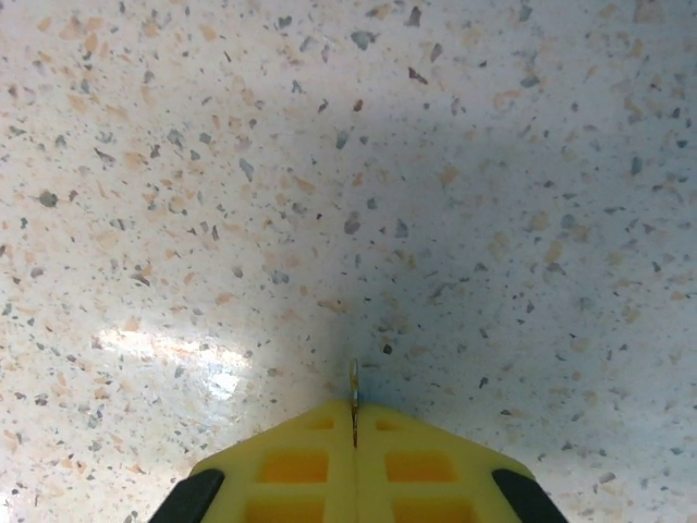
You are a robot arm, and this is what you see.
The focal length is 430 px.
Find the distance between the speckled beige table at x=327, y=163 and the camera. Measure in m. roughly 0.083 meters
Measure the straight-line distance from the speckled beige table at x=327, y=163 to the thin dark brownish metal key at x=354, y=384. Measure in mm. roughly 47 millimeters
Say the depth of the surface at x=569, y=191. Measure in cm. roughly 8.2 centimeters
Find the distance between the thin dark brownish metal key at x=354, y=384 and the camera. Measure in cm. roughly 9.3 centimeters
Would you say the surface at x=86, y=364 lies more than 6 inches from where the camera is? no
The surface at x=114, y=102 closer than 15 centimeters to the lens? yes
